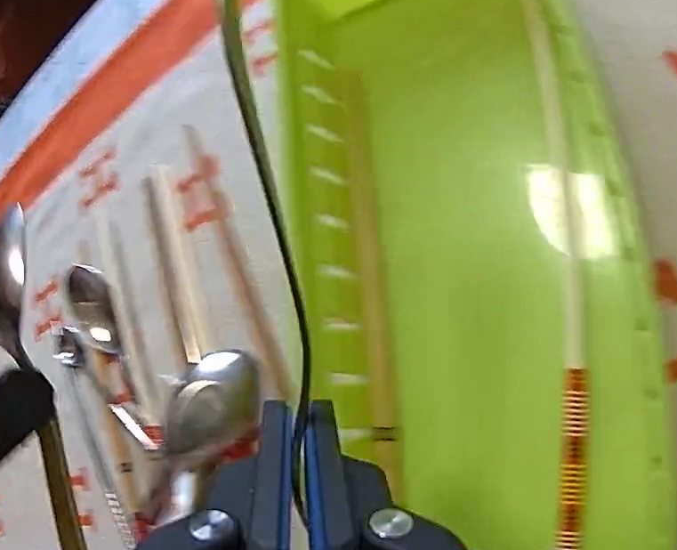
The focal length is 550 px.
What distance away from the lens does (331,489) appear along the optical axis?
3.56 inches

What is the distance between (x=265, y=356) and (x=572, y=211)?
0.490 ft

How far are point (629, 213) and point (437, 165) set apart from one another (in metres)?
0.098

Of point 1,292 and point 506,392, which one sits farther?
point 506,392

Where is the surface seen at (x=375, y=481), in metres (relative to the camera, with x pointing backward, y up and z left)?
(-0.096, -0.038, -0.007)

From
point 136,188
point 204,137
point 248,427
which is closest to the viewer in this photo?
point 248,427

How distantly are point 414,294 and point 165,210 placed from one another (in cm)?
16.8

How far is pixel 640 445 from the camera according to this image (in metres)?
0.155

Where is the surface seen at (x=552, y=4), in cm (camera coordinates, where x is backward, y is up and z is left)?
(-16.5, 9.5, -7.7)

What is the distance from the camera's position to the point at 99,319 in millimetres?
308

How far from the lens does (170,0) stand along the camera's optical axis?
0.361 m

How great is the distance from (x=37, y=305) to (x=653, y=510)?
1.388 ft

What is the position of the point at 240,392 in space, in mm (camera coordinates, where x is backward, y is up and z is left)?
(-246, -55, 45)

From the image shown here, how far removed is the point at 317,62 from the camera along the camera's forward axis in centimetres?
23.6

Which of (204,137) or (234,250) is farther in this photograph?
(204,137)

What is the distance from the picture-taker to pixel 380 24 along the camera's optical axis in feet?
0.807

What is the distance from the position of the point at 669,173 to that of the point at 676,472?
0.335 feet

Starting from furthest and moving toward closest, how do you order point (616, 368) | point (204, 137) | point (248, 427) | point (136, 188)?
point (136, 188) > point (204, 137) > point (248, 427) > point (616, 368)

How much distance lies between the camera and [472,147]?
211 mm

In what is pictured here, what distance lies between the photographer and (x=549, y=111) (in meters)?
0.194

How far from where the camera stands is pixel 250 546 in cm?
7.7

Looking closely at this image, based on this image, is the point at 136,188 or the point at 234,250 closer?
the point at 234,250

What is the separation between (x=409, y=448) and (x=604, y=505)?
0.078 metres
